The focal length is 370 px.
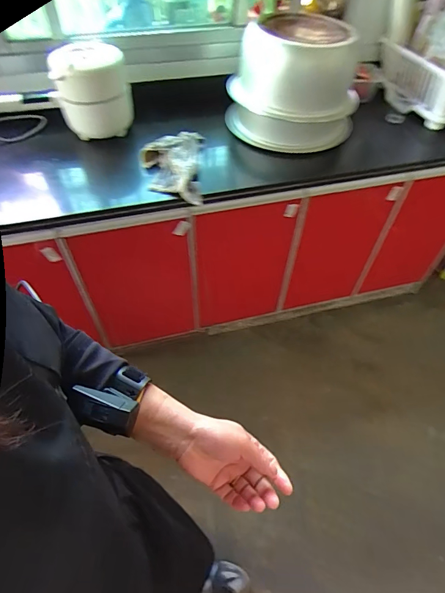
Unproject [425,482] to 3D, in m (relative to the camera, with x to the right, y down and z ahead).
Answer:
(0.702, 0.641, 1.268)

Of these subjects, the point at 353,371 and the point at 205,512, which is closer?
the point at 205,512

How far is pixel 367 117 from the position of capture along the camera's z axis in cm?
121.8

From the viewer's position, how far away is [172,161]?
1.009 metres

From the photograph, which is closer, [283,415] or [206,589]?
[206,589]

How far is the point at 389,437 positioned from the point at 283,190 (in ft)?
3.250

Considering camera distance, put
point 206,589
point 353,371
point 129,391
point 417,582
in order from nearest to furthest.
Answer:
point 129,391 < point 206,589 < point 417,582 < point 353,371

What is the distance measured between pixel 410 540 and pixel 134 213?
1289 millimetres

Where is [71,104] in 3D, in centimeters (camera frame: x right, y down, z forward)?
(-43.6, -55.4, 106.2)

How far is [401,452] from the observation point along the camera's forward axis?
1324 mm

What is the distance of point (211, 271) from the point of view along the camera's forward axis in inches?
51.22

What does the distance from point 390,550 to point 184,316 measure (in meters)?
1.008

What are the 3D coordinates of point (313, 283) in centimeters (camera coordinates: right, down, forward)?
(36.0, -5.0, 145.7)

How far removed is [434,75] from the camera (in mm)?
1083

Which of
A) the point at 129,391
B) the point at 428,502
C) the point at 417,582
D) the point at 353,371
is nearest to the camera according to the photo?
the point at 129,391

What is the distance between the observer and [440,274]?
172.8cm

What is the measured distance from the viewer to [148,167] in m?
1.061

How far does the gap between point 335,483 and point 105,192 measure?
1.245 metres

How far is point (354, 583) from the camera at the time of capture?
3.502 ft

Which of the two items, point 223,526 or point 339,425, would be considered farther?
point 339,425

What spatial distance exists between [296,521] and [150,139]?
4.113 ft

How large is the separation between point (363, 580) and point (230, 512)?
0.422m

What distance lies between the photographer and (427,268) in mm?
1503
